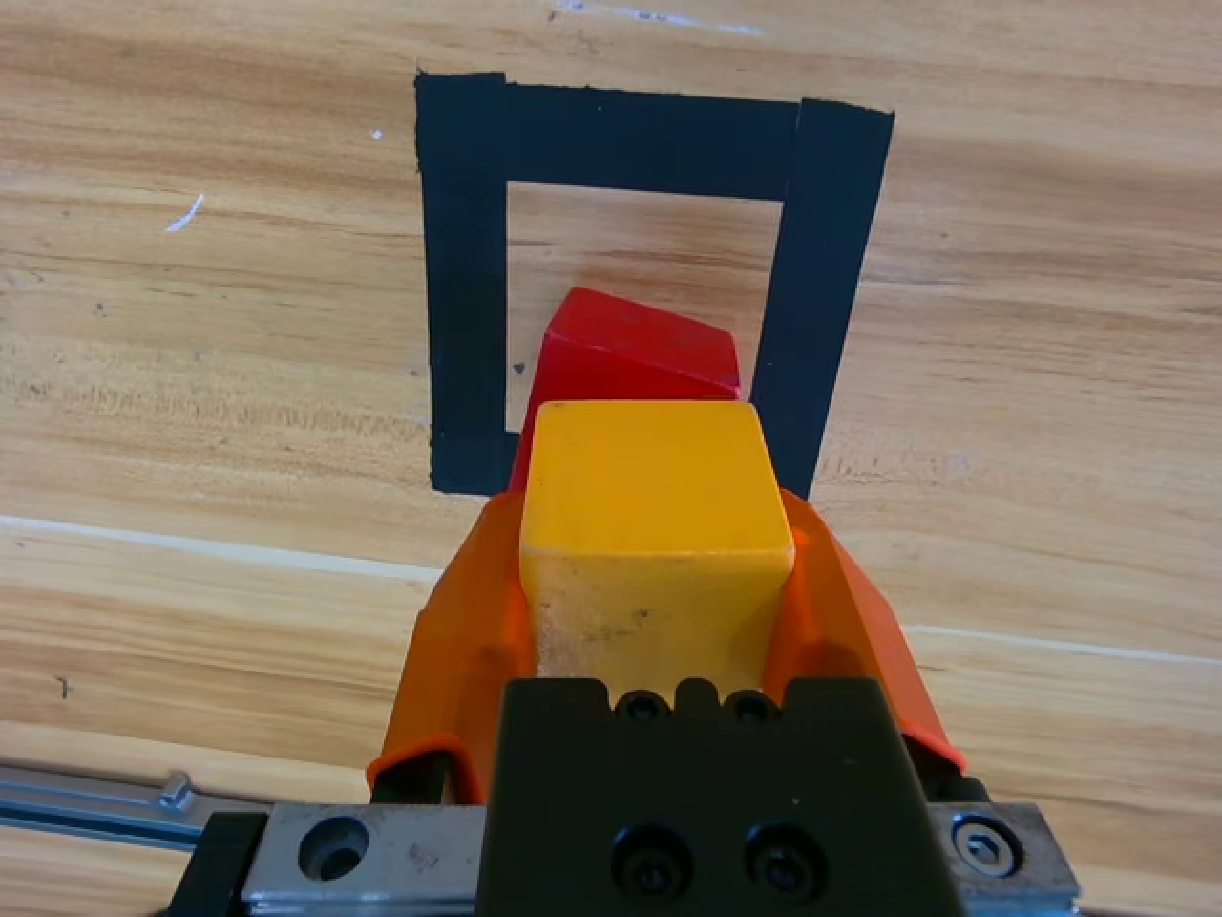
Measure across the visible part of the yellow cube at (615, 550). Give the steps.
Physical size ≈ 4.2 cm
Opposite edges: (520, 550), (793, 550)
Size in pixels = 793 − 520 = 273 px
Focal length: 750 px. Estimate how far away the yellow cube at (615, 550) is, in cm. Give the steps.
Depth = focal length × physical size ÷ size in pixels = 750 × 4.2 ÷ 273 = 11.5 cm
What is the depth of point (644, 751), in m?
0.075
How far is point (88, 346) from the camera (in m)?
0.199
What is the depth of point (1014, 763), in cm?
23.4
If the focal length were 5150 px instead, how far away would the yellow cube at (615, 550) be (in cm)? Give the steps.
Depth = focal length × physical size ÷ size in pixels = 5150 × 4.2 ÷ 273 = 79.2 cm
